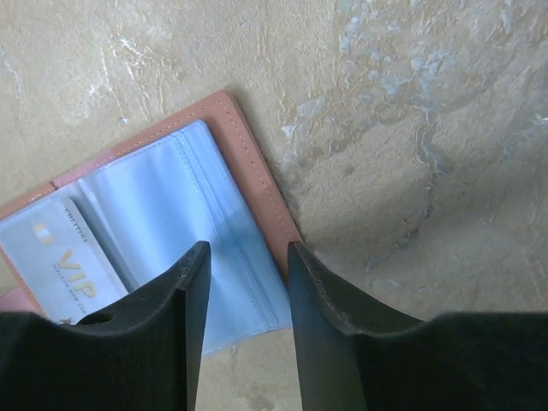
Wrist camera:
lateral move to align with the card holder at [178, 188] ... left by 1.1 in
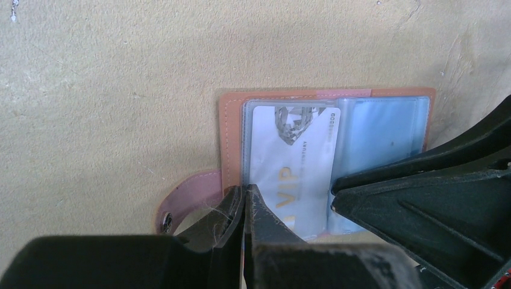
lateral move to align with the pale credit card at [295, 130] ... right by 1.1 in
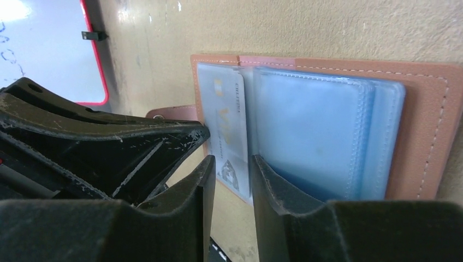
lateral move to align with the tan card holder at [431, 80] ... right by 2.4 in
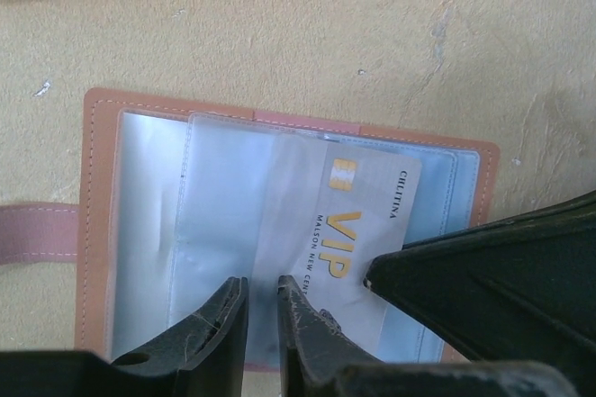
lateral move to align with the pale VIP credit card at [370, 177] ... right by 1.7 in
